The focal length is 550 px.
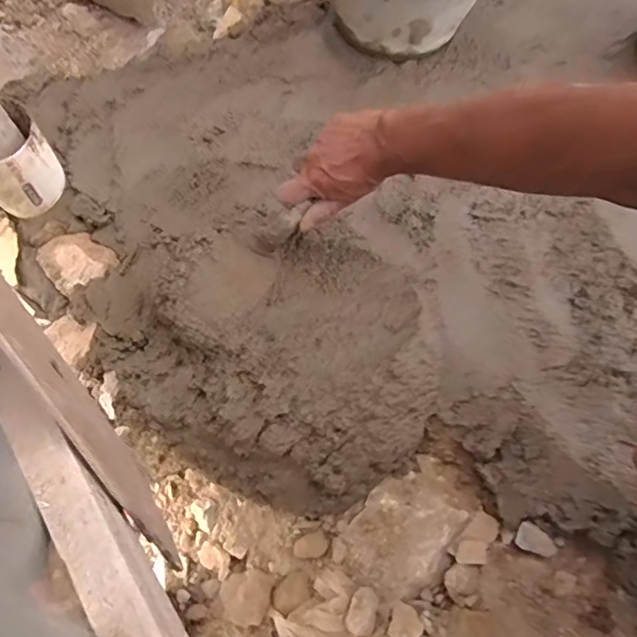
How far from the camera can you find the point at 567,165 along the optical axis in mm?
362

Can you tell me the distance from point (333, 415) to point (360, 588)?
177mm

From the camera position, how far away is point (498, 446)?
577mm

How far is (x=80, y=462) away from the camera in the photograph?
395mm

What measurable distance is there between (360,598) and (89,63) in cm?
76.6

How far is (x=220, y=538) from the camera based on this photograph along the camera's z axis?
1.805ft

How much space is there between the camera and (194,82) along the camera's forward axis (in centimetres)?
74.4

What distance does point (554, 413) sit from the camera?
23.14 inches

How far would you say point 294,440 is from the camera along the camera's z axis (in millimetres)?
523

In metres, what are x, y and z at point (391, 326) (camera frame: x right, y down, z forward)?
(0.075, 0.010, 0.598)

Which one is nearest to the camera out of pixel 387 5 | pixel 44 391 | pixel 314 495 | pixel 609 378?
pixel 44 391

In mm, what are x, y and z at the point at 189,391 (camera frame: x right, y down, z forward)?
(-136, 77, 559)

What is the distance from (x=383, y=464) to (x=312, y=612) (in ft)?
0.516

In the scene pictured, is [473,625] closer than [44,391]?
No

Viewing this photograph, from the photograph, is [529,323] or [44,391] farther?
[529,323]

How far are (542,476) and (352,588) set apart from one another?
0.222m

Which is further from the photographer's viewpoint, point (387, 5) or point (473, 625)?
point (387, 5)

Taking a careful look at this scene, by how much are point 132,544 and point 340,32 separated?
27.00 inches

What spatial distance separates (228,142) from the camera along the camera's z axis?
69.6 centimetres

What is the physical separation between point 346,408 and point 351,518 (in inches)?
5.10

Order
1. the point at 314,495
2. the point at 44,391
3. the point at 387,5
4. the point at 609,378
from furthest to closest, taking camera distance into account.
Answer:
the point at 387,5 > the point at 609,378 > the point at 314,495 > the point at 44,391

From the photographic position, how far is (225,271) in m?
0.585

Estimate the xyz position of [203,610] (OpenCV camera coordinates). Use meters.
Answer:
(-0.116, 0.292, 0.526)
